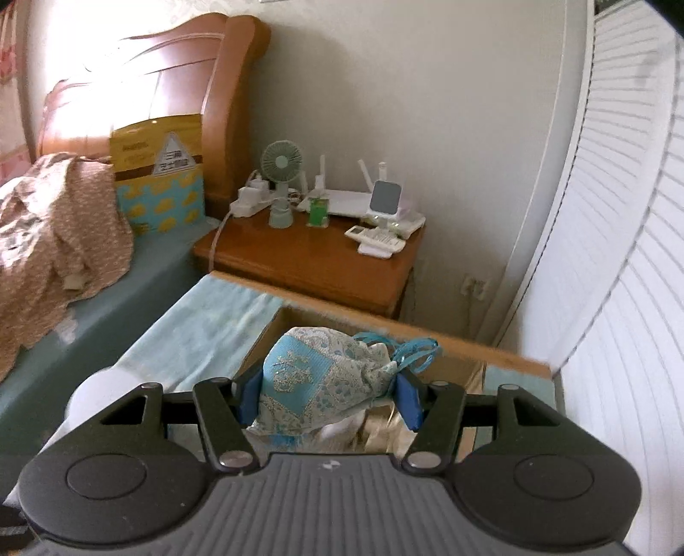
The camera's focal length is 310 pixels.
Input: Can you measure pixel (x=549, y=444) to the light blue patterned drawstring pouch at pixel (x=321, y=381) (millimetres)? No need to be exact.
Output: 83 millimeters
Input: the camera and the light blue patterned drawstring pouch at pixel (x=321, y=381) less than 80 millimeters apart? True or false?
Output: False
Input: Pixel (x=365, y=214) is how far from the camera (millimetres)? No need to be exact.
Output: 778 millimeters
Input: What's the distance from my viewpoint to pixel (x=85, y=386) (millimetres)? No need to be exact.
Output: 241 millimeters
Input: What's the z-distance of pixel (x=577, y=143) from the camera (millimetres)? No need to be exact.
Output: 515 millimeters
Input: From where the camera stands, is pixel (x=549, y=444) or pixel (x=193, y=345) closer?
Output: Pixel (x=549, y=444)
